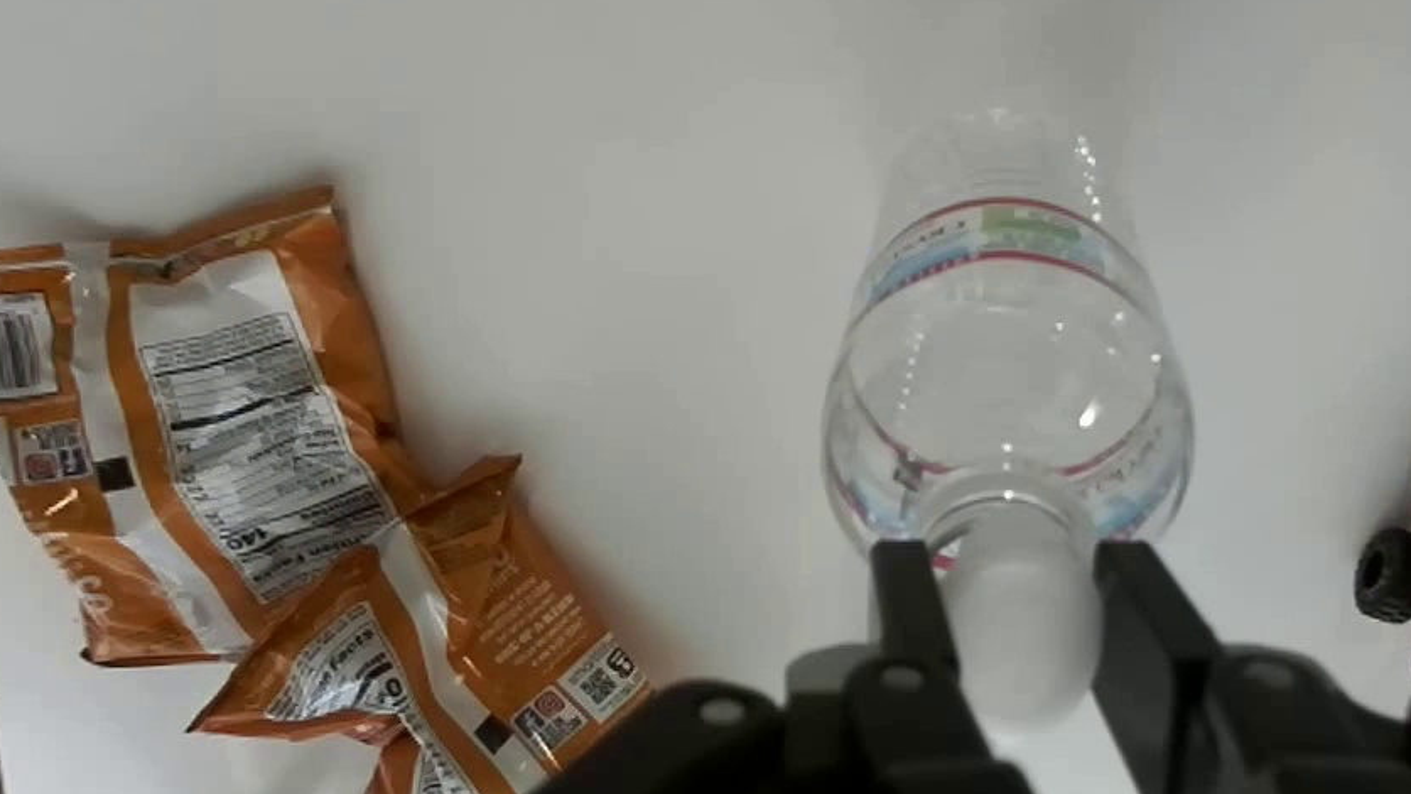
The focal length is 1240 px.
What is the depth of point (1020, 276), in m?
0.204
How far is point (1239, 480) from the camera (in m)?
0.367
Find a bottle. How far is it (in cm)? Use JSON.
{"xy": [1006, 414], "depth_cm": 19.8}
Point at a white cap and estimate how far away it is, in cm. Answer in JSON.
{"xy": [1021, 600], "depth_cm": 16.3}
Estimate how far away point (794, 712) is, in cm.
12.9
